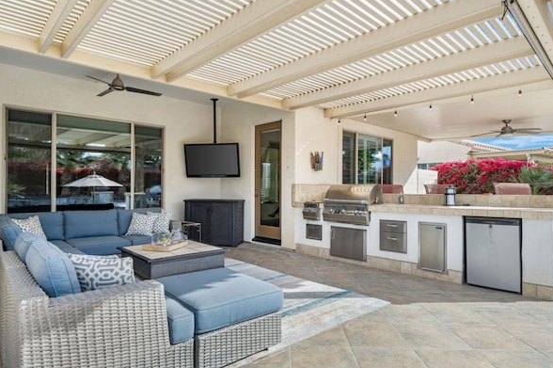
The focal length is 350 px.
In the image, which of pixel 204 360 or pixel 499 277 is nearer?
pixel 204 360

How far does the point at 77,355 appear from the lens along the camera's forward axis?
1.79 meters

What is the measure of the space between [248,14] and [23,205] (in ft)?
15.7

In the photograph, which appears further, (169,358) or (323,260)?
(323,260)

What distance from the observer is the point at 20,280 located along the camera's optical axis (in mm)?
2012

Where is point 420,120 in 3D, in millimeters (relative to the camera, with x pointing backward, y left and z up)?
(-8232, -3345, 1484)

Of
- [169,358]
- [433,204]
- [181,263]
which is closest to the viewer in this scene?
[169,358]

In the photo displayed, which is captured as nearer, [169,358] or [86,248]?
[169,358]

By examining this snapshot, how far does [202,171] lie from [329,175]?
8.64 ft

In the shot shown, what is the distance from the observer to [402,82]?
4.84 metres

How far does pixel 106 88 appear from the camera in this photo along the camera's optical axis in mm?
6234

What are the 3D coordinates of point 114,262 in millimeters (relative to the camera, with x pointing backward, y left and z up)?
(-2219, 1026, -493)

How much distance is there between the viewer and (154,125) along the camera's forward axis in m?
7.04

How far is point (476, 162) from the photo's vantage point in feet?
30.0

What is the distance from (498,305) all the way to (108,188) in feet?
20.2

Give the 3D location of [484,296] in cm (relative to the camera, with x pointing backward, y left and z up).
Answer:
(-396, -231, -125)

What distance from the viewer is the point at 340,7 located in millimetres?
3229

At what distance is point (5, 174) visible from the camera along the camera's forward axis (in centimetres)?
532

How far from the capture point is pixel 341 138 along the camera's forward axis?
7.75 m

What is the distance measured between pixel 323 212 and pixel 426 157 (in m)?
11.0

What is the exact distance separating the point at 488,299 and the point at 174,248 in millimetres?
3436

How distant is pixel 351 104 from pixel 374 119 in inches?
62.6

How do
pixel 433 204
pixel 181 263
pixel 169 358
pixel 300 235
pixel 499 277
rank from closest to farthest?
pixel 169 358
pixel 181 263
pixel 499 277
pixel 433 204
pixel 300 235
